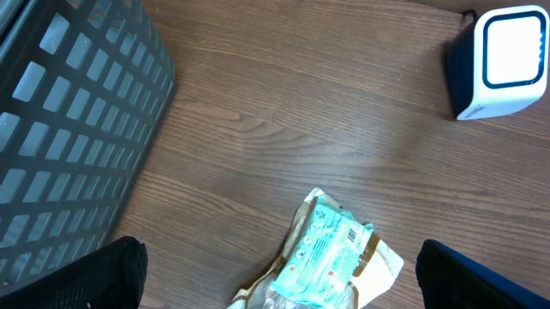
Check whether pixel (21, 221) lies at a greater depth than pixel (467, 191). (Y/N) N
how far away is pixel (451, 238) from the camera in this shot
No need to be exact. around 15 inches
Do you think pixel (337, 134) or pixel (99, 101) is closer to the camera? pixel (99, 101)
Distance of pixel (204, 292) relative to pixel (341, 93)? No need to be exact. around 13 inches
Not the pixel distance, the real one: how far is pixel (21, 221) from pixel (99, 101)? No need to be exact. around 4 inches
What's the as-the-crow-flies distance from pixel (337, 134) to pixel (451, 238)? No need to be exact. around 8 inches
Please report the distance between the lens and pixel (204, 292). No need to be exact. around 15 inches
